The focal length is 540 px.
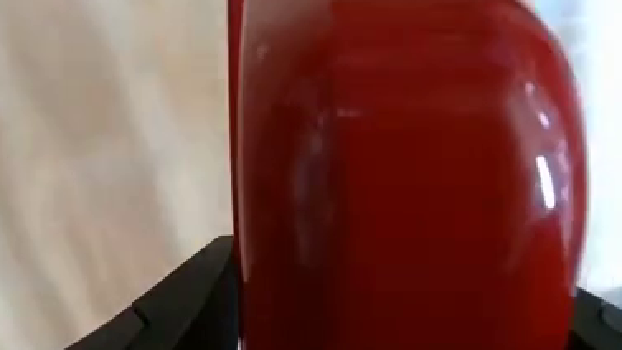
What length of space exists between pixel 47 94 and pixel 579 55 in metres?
0.21

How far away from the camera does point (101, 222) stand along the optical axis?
7.84 inches

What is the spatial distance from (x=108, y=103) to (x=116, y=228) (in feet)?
0.16

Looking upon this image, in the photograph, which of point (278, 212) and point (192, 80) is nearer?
point (278, 212)

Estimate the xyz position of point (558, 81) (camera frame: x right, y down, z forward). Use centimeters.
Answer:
(2.7, -1.0, 5.9)

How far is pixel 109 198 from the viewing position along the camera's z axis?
0.20 metres

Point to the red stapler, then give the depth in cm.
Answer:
(405, 198), 5.7 cm

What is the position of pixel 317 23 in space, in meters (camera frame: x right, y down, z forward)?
(0.001, -0.017, 0.062)

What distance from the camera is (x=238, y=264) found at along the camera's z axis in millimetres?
93

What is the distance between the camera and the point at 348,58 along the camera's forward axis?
5.8 cm

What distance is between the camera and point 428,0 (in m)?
0.06

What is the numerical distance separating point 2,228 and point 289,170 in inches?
6.71

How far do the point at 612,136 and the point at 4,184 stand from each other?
0.25 metres

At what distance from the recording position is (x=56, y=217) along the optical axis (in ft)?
0.64

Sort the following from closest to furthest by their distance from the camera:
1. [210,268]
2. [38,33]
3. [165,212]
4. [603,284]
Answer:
1. [210,268]
2. [38,33]
3. [165,212]
4. [603,284]

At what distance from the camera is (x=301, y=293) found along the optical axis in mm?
63

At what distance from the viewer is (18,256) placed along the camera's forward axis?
0.20 metres

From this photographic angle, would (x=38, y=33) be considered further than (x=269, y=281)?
Yes
